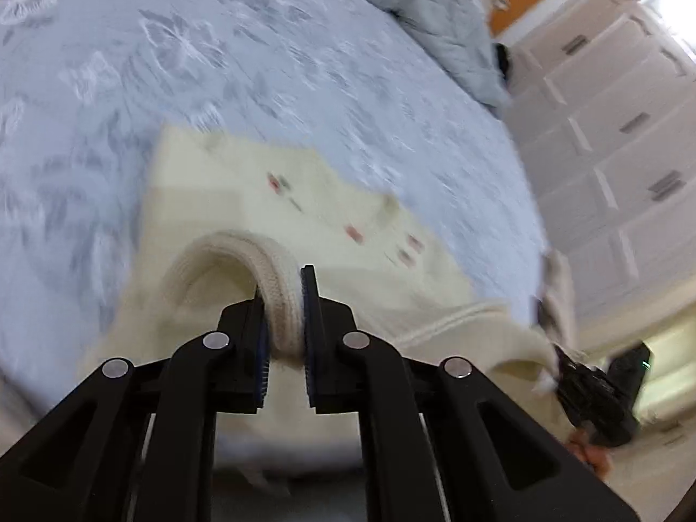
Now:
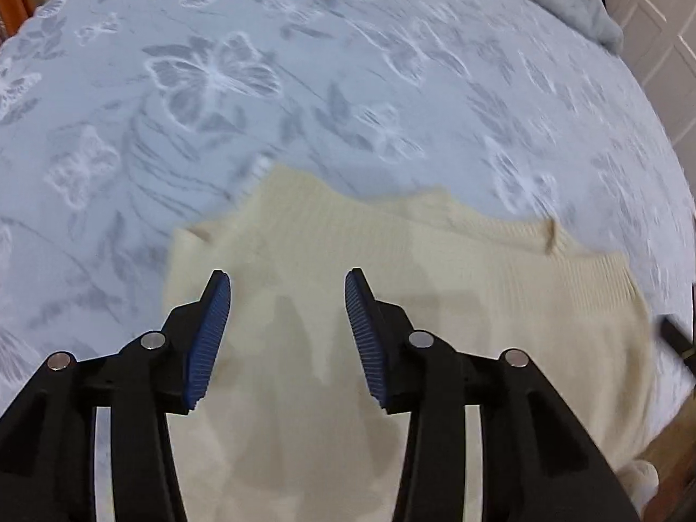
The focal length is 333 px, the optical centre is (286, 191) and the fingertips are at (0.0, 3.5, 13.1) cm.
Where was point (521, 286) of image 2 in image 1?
[361, 223]
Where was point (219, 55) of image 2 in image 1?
[191, 33]
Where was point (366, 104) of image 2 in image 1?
[277, 92]
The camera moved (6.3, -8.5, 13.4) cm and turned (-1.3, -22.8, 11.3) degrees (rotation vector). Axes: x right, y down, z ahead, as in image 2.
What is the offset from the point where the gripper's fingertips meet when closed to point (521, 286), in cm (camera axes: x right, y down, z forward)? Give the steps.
In image 1: (361, 223)
Lens distortion: too large to triangulate
Estimated depth ~ 22.1 cm
Right of the camera ~ 19.9 cm
Down from the camera ~ 8.1 cm
From the fingertips = (right, down, depth) - fingertips = (19.9, 8.1, 22.1) - (0.0, 3.5, 13.1) = (19.9, 4.6, 9.0) cm
If I closed now, would that point be between the fingertips? no
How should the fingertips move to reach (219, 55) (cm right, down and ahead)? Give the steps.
In image 1: (191, 33)
Lens distortion: too large to triangulate
Estimated depth ~ 31.9 cm
Right of the camera ~ -6.9 cm
Down from the camera ~ -14.0 cm
From the fingertips = (right, down, depth) - fingertips = (-6.9, -14.0, 31.9) - (0.0, 3.5, 13.1) = (-6.9, -17.5, 18.8) cm
If I closed now, would that point be between the fingertips? no
